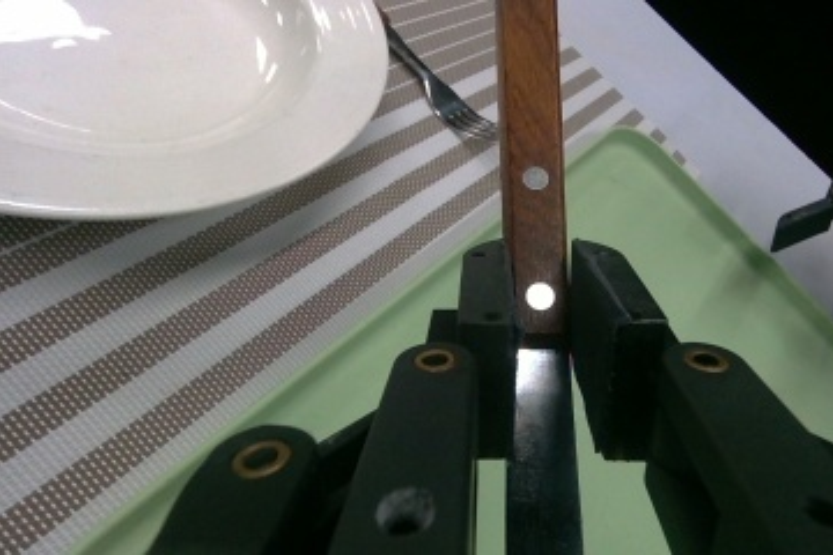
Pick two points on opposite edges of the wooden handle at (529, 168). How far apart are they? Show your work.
Actual size ≈ 1.3 cm
Edges: (500, 169), (563, 167)
Apparent size = √((563 − 500)² + (169 − 167)²) = 63 px
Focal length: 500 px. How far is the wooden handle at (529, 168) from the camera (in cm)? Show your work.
Depth = focal length × actual size ÷ apparent size = 500 × 1.3 ÷ 63 = 10.3 cm
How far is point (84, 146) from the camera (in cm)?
17.6
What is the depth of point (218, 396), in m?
0.167
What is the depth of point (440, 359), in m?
0.074
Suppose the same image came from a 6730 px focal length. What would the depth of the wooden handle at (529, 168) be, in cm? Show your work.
Depth = focal length × actual size ÷ apparent size = 6730 × 1.3 ÷ 63 = 138.9 cm
